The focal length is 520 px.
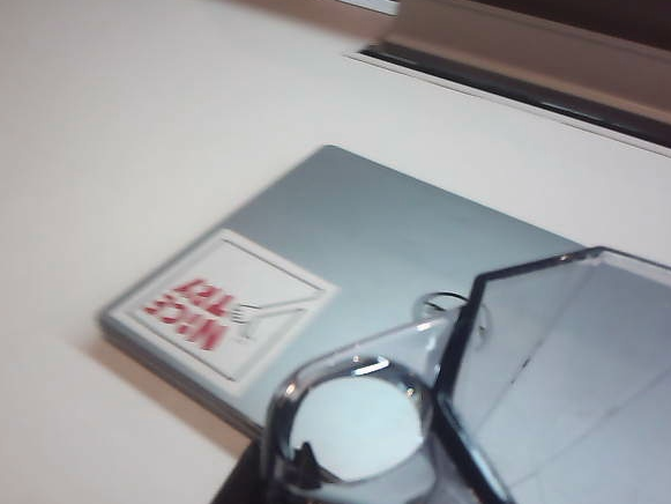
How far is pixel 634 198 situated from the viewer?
44.2 centimetres

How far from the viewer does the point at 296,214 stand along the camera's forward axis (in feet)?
1.170

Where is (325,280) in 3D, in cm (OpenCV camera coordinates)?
(-0.6, 1.7, 31.3)

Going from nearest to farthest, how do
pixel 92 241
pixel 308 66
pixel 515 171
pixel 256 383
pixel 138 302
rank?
pixel 256 383, pixel 138 302, pixel 92 241, pixel 515 171, pixel 308 66

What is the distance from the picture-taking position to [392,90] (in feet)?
1.820

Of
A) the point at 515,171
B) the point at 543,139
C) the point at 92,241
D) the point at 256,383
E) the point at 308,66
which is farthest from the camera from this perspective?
the point at 308,66

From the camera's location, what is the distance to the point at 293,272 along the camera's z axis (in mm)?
316

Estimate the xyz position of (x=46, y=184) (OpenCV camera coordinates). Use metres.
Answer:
(-0.215, -0.050, 0.391)

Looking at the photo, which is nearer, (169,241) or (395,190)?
(169,241)

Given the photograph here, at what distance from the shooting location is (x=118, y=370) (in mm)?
279

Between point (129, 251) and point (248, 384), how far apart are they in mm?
145

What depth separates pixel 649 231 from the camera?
410 millimetres

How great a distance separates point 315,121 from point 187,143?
0.395 ft

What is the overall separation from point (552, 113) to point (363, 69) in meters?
0.206

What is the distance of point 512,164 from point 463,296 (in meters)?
0.200

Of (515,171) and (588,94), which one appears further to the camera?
(588,94)

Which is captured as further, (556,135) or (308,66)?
(308,66)

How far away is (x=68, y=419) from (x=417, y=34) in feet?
1.955

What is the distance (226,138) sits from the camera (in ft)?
1.510

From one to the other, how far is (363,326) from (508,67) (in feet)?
1.517

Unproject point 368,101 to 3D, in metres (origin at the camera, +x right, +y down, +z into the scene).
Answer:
(0.034, -0.152, 0.535)

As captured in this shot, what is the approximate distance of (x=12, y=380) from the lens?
0.883 ft

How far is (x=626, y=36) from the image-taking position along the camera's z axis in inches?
22.88
